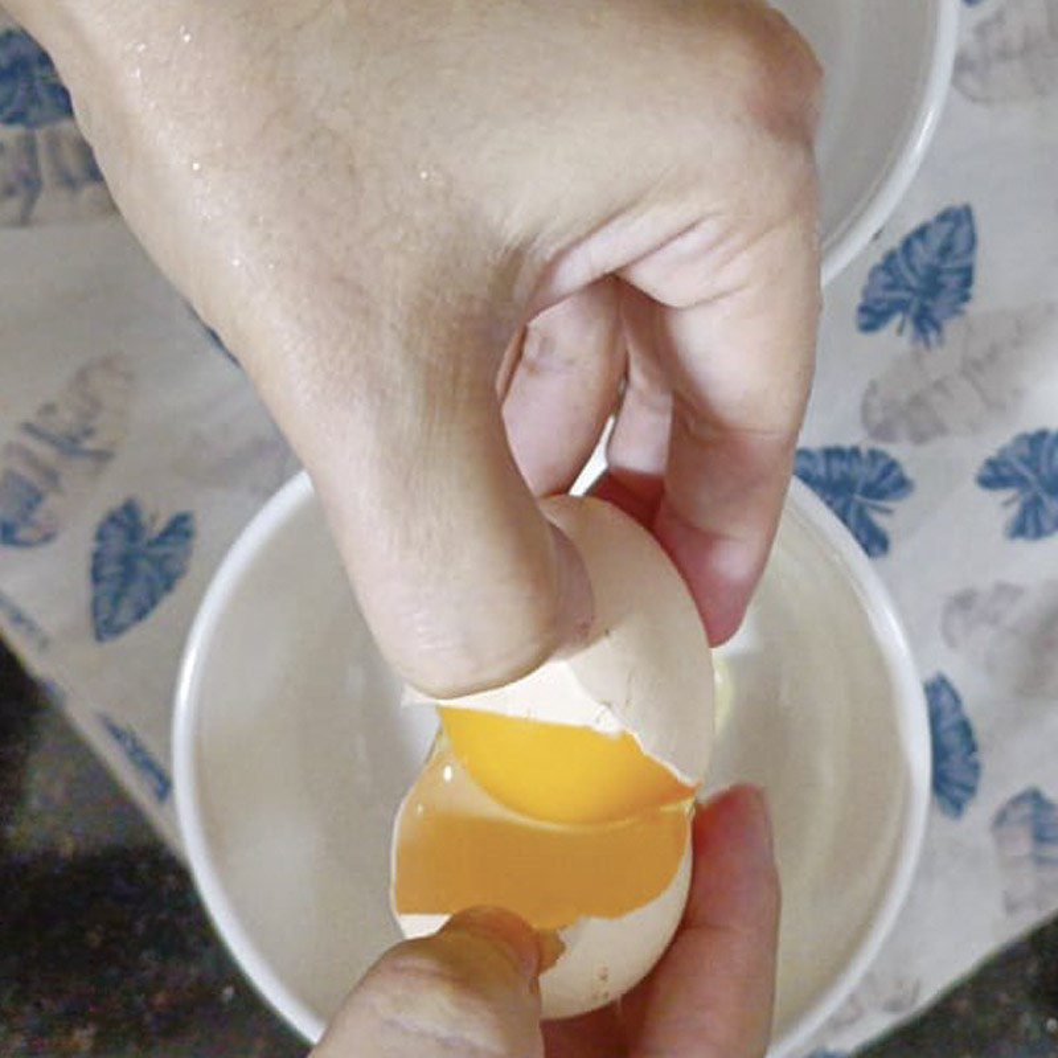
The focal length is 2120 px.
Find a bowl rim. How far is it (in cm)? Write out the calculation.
Location: (796, 508)
Endpoints: (177, 757), (929, 762)
Span in the image = √((929 − 177)² + (762 − 757)²) = 752 px
Actual span ≈ 13.0 cm
Depth = focal length × actual span ÷ span in the image = 2120 × 13.0 ÷ 752 = 36.6 cm
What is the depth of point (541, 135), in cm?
27.0
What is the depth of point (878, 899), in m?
0.360
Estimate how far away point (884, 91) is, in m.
0.403
